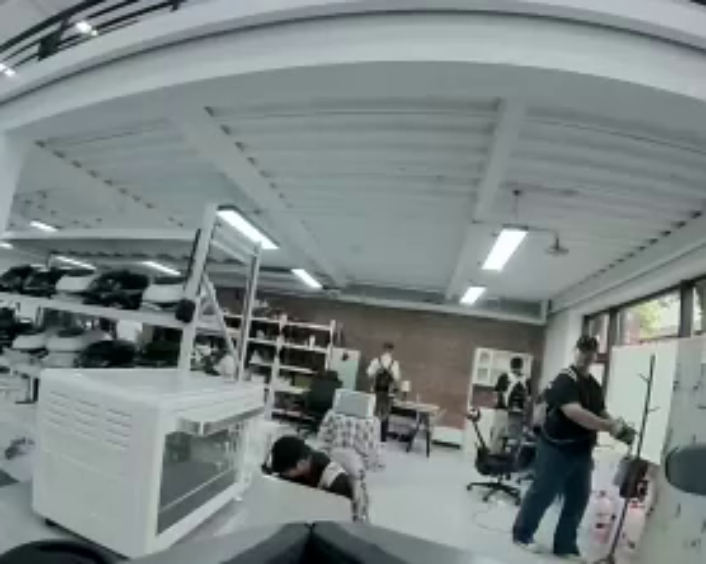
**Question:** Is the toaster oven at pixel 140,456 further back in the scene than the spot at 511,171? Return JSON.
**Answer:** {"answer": false}

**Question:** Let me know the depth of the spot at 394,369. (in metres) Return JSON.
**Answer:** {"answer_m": 5.630}

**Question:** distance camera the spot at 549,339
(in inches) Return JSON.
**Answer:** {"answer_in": 214.2}

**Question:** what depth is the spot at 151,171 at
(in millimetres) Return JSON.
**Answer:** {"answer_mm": 3429}

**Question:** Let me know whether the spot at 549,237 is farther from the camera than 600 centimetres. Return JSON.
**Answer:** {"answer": false}

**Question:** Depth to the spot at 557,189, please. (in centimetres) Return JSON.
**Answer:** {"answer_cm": 284.8}

